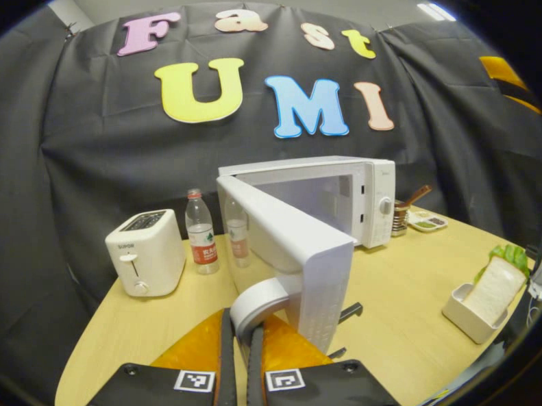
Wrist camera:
<question>Distance of the surface at x=371, y=218 relative to the surface at x=107, y=350 (cm)?</question>
<answer>around 68.5 centimeters</answer>
<question>I'm wondering how far the surface at x=266, y=266 is from the surface at x=81, y=200. Give it in cm.</question>
<answer>around 81.8 centimeters</answer>
<question>what is the distance from camera to the surface at x=198, y=155 minus the distance to the surface at x=371, y=218
Give it in cm.</question>
<answer>around 19.4 centimeters</answer>
